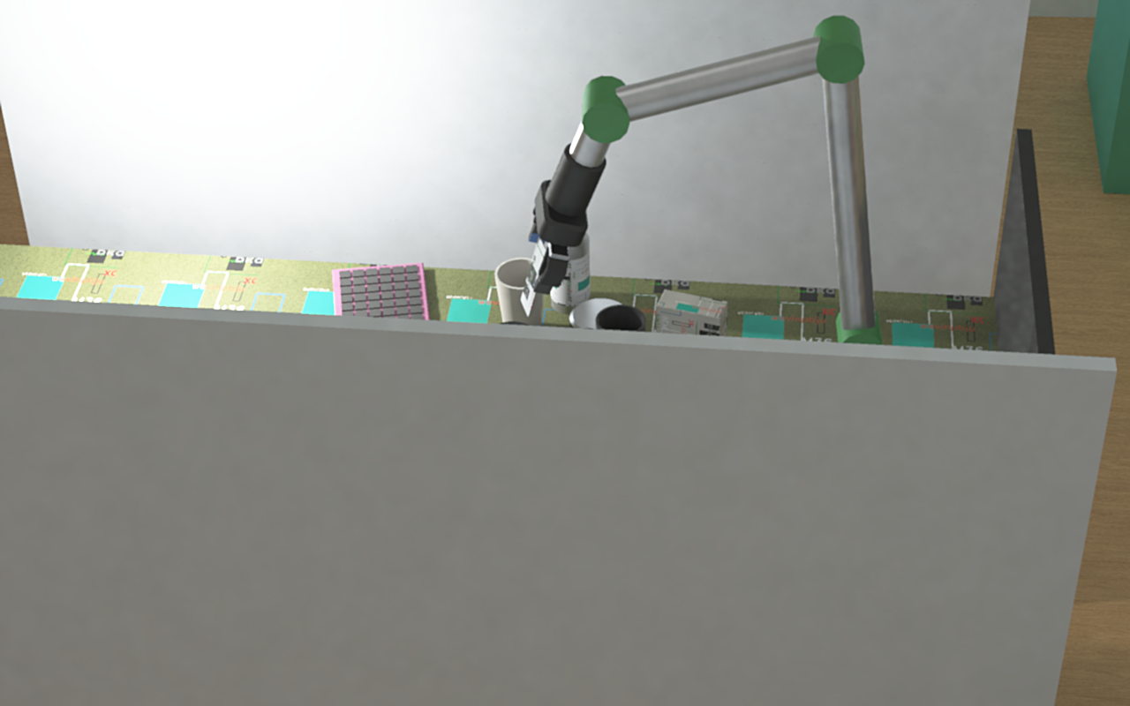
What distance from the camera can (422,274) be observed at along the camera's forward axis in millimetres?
3144

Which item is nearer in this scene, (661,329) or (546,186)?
(546,186)

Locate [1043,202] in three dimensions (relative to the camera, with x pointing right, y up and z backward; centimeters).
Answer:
(103.1, 32.4, -476.3)

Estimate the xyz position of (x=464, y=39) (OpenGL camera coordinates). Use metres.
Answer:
(-0.144, 0.451, -3.183)

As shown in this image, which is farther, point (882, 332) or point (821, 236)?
point (821, 236)

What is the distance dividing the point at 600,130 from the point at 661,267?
926mm

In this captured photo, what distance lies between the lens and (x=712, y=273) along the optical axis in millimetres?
3401

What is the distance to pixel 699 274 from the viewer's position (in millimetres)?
3406

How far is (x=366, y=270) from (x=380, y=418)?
91.0cm

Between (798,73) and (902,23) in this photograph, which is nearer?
(798,73)

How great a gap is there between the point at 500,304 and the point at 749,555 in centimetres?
79.9

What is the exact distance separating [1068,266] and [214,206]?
6.449 ft

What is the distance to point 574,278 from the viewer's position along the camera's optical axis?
3.051m

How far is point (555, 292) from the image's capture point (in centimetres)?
307.7

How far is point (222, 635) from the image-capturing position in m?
2.495

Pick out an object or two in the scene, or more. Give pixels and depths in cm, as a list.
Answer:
- card (532, 277): 269.1 cm

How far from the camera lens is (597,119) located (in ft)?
8.151

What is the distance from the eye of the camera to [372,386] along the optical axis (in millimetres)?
2236
